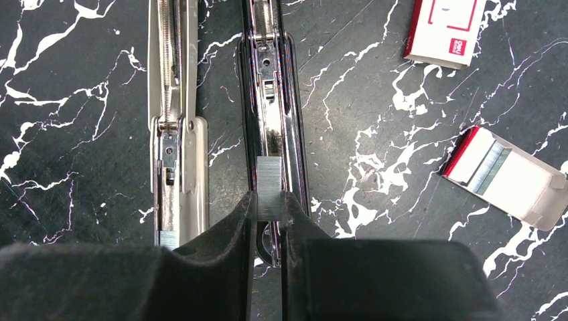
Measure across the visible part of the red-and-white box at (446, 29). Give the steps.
Real span ≈ 4.1 cm
Opposite edges: (410, 22), (476, 36)
Apparent span = √((476 − 410)² + (36 − 22)²) = 67 px
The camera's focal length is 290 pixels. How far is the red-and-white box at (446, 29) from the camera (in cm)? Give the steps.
Depth = focal length × real span / apparent span = 290 × 4.1 / 67 = 17.7 cm
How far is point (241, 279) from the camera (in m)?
0.081
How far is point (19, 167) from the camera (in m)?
0.202
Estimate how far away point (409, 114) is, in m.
0.195
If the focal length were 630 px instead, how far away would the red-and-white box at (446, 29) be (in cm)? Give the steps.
Depth = focal length × real span / apparent span = 630 × 4.1 / 67 = 38.6 cm
